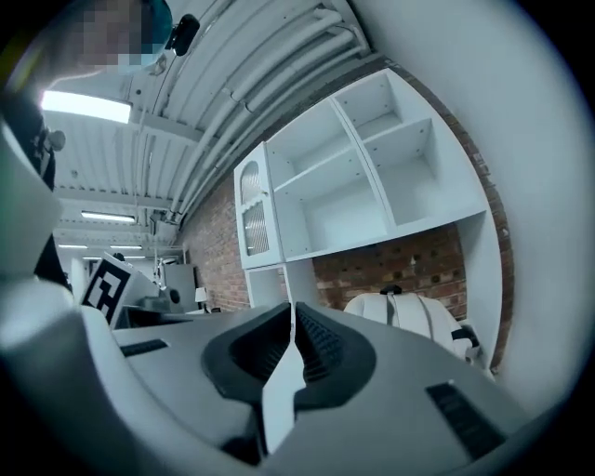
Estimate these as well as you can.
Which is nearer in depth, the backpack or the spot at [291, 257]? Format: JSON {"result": "backpack"}
